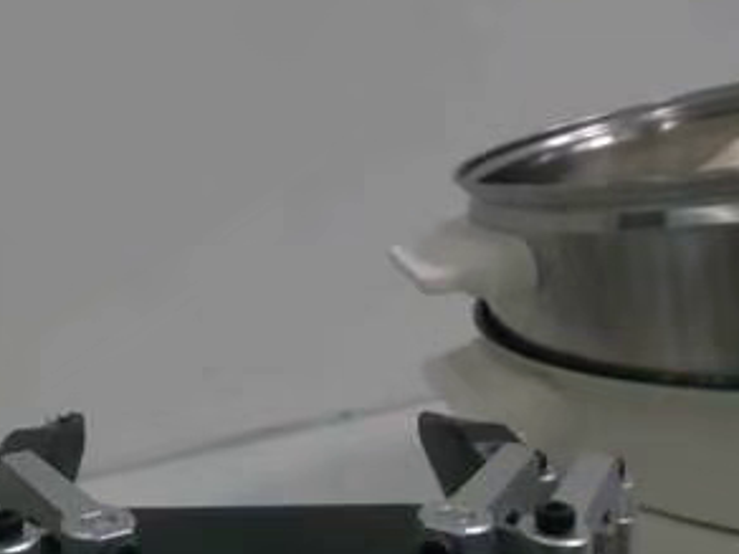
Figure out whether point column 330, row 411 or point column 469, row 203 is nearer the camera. point column 469, row 203
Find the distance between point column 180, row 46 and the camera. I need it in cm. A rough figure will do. 63 cm
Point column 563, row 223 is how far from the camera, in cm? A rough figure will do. 31 cm
